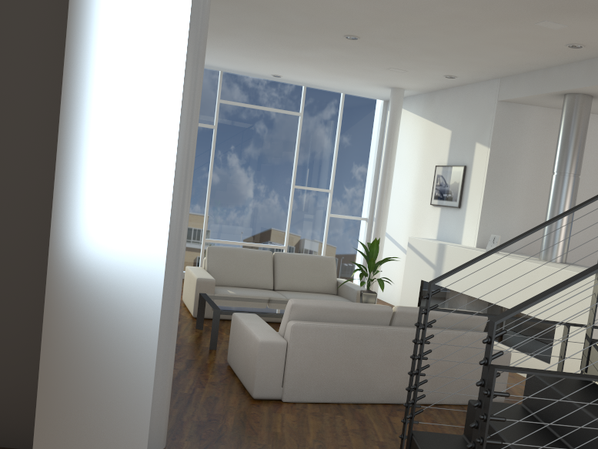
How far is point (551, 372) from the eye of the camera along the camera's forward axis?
2002 millimetres

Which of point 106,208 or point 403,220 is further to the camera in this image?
point 403,220

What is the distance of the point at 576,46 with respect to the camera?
4812mm

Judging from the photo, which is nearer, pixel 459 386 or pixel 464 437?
pixel 464 437

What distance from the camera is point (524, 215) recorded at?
632cm

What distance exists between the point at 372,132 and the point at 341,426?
18.5 ft

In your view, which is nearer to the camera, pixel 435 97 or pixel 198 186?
pixel 435 97

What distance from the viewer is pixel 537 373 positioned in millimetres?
1975

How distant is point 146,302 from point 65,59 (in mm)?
294

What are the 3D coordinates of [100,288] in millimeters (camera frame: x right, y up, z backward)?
(-237, -77, -822)

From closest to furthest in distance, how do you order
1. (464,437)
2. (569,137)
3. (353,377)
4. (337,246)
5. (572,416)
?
1. (572,416)
2. (464,437)
3. (353,377)
4. (569,137)
5. (337,246)

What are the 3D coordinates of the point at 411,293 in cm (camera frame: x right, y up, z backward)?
(113, -69, -677)

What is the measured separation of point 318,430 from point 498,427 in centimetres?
101

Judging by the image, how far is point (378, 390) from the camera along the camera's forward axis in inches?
152

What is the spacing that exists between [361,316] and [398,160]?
447cm

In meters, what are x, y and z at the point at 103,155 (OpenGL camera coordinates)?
(-0.23, 0.08, -0.81)

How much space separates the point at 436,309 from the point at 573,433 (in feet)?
2.61

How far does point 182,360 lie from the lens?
4.34m

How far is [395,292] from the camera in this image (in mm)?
7769

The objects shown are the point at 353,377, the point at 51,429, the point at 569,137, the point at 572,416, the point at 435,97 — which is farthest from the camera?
the point at 435,97

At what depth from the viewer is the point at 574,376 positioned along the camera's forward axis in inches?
78.1

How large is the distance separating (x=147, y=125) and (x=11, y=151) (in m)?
2.06

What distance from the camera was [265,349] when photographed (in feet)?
12.0
